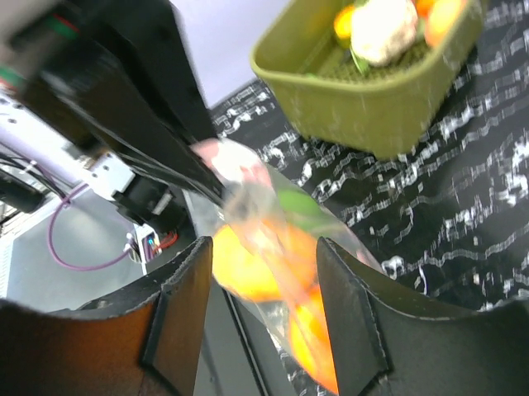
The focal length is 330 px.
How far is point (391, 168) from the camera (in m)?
0.50
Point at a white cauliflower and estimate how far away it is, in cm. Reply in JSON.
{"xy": [384, 24], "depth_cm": 52.3}
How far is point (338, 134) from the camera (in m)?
0.50
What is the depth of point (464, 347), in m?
0.04
